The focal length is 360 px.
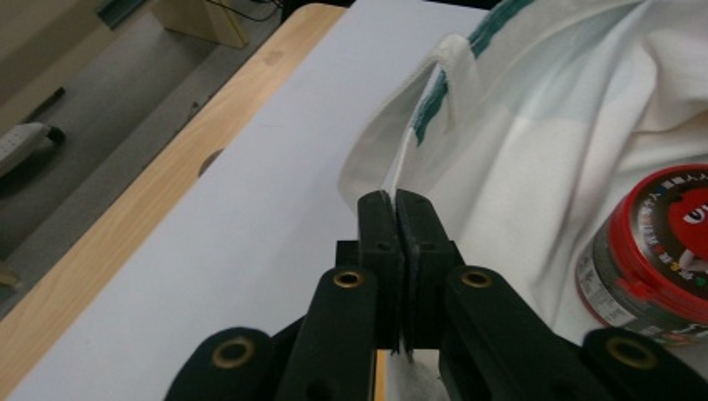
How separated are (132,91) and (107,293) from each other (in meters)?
1.527

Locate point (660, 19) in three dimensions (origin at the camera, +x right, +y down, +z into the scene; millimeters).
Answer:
(173, -103, 204)

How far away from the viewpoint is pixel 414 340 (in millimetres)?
81

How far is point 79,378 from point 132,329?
0.046 m

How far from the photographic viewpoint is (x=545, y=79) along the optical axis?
204 mm

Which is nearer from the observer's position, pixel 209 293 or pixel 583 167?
pixel 583 167

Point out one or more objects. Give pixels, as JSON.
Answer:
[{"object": "hem", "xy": [399, 179]}]

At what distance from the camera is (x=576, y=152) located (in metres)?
0.198

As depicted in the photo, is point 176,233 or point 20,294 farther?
point 20,294

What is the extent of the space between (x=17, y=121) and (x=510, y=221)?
4.425 ft

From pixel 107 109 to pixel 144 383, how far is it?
1612 millimetres

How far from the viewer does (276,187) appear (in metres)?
0.297

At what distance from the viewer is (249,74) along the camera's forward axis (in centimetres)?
41.4

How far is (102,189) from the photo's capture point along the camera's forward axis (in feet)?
4.140

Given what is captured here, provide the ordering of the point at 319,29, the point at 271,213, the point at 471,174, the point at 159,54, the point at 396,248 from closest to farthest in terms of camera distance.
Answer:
the point at 396,248 < the point at 471,174 < the point at 271,213 < the point at 319,29 < the point at 159,54

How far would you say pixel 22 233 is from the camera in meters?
1.251

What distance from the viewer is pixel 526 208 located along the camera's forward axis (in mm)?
196

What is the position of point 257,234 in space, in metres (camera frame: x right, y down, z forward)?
(-0.074, 0.026, 0.279)
